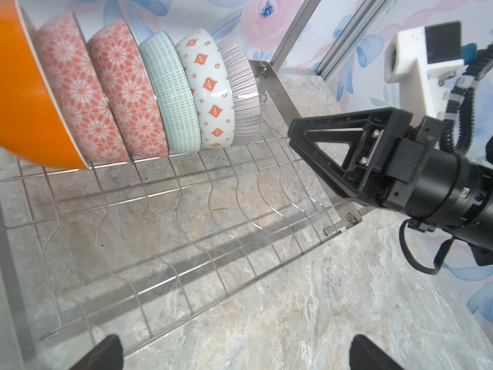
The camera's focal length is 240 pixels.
The distance from the fingertips to the orange bowl located at (4, 89) is 19.8 cm.
The approach-axis offset between the TCP and the purple-lined bowl located at (244, 100) is 21.1 cm.
The lateral shift required before the jaws line up with the purple-lined bowl located at (244, 100) is 0.9 cm to the right.
In the wrist camera image, the vertical offset of the purple-lined bowl located at (244, 100) from the gripper's pointing line is 7.3 cm up.
